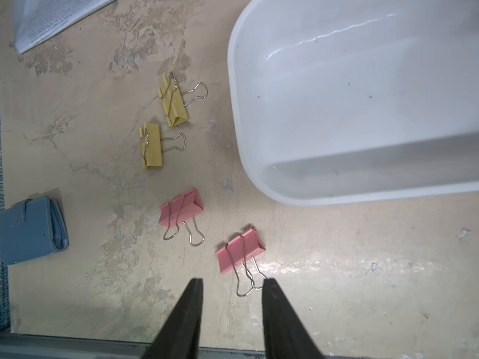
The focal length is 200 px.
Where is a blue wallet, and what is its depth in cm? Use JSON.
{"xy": [32, 230], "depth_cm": 27.7}
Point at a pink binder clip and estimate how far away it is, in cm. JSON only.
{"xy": [240, 250], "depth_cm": 21.5}
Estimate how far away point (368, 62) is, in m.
0.196
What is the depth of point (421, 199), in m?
0.188
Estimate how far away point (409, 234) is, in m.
0.191
